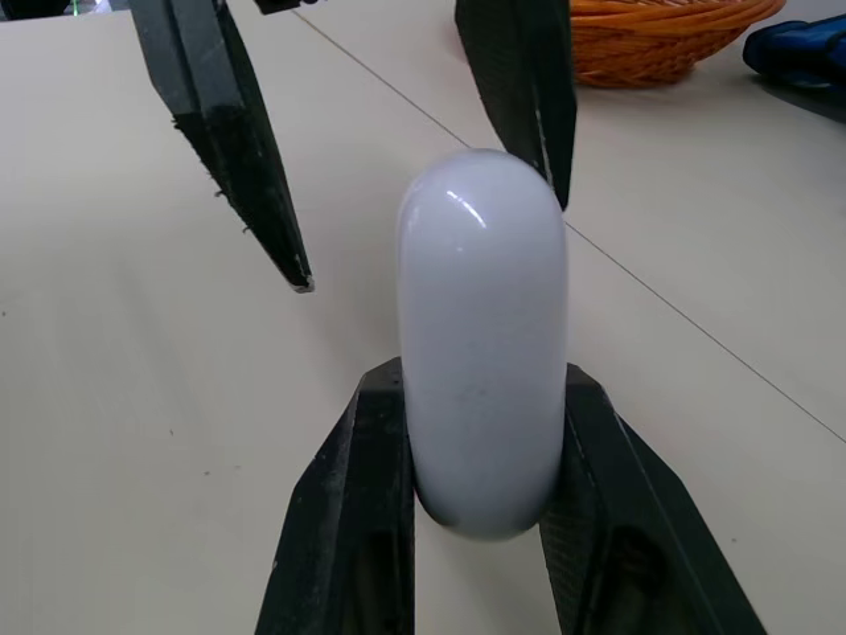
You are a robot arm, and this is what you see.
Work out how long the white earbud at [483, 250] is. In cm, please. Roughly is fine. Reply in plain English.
In real life, the white earbud at [483, 250] is about 5 centimeters long.
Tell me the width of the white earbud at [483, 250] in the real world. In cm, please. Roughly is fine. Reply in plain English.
The white earbud at [483, 250] measures 2 centimeters across.
